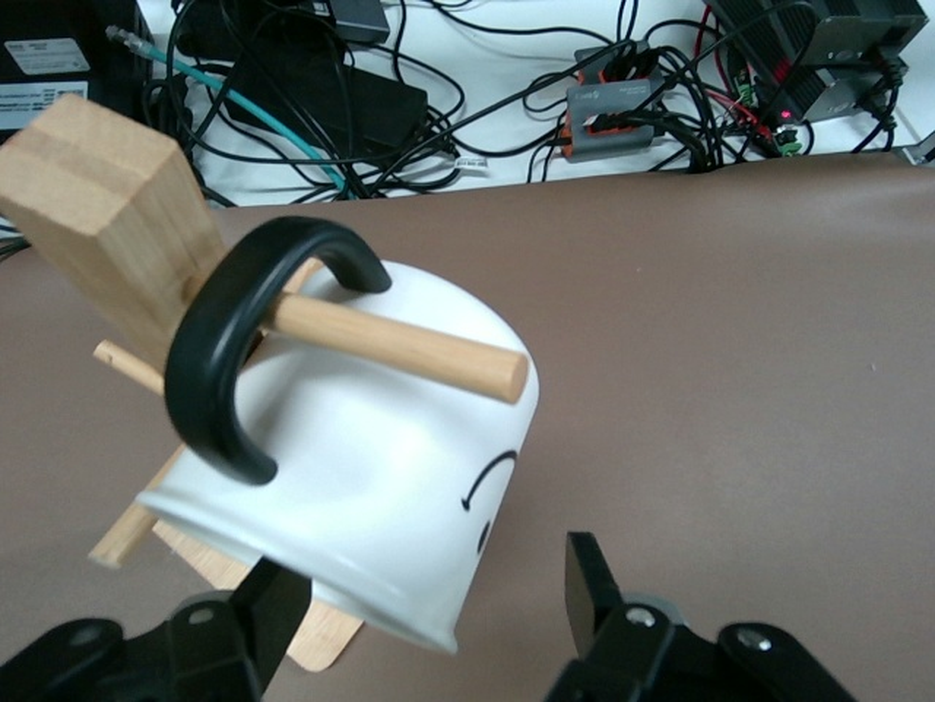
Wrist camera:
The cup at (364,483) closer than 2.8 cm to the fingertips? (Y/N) N
